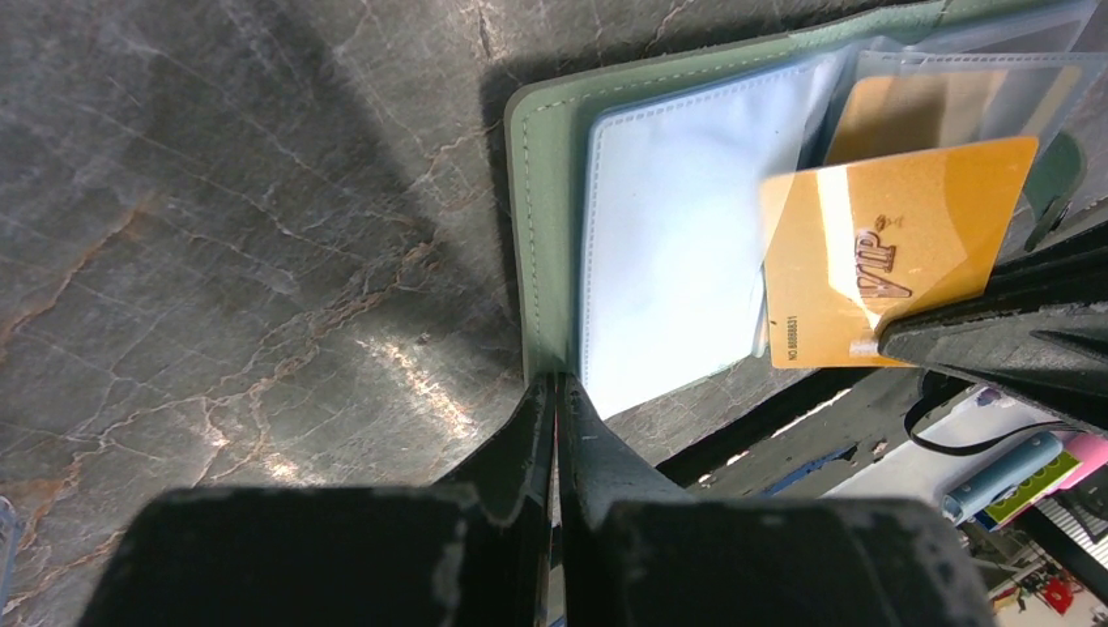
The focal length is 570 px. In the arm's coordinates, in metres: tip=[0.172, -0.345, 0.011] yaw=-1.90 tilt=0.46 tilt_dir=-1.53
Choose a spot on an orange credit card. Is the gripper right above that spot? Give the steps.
Orange credit card: at (886, 225)
Spot straight below the gripper: (547, 373)
Error right in the image: about 0.081 m
Error up in the image: about 0.037 m
Image right, in the arm's axes = (cos(yaw), sin(yaw)) = (cos(-1.90), sin(-1.90)) = (-0.323, -0.946)
Image up, in the arm's axes = (-sin(yaw), cos(yaw)) = (0.946, -0.323)
Move = error right * image right + error up * image up = 0.081 * (-0.323, -0.946) + 0.037 * (0.946, -0.323) = (0.009, -0.089) m
New position = tip + move = (0.172, -0.345) + (0.009, -0.089) = (0.181, -0.434) m
Distance to move = sqrt(0.009^2 + (-0.089)^2) = 0.089 m
Lined up (within 0.02 m)? 0.089 >= 0.02, so no
